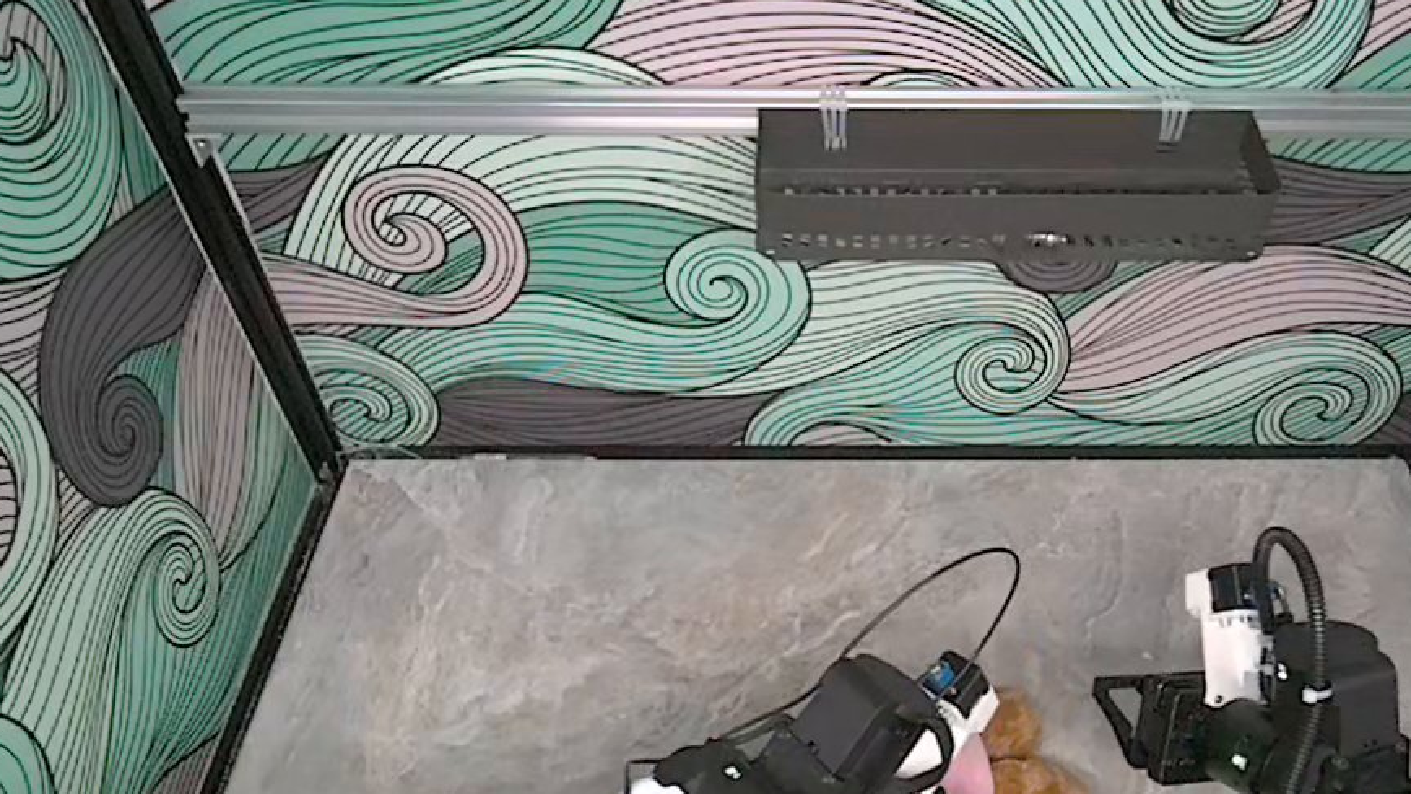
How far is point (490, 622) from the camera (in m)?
1.092
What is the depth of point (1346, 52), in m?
0.947
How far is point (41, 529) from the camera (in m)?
0.841
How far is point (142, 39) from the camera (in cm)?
91.6
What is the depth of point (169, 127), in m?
0.962
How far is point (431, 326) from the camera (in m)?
1.157
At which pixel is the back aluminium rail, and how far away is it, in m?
(197, 109), 0.960 m
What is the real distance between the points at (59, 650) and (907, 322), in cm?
75.9
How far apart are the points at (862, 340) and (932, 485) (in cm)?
16.3
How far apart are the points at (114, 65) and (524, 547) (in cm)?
51.1
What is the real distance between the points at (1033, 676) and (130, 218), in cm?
83.9
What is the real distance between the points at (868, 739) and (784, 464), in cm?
61.8
